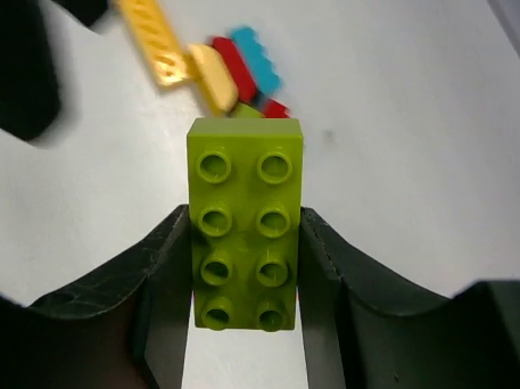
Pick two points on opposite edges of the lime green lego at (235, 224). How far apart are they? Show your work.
Real size ~ 3.0 cm
Edges: (192, 224), (298, 224)
Apparent size = 298 - 192 = 106 px
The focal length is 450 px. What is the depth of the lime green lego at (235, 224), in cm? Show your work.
Distance from the camera = focal length * real size / apparent size = 450 * 3.0 / 106 = 12.7 cm
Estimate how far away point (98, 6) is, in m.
0.159
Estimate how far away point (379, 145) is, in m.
0.419
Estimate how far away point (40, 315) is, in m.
0.042
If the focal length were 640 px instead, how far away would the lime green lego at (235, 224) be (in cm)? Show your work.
Distance from the camera = focal length * real size / apparent size = 640 * 3.0 / 106 = 18.1 cm
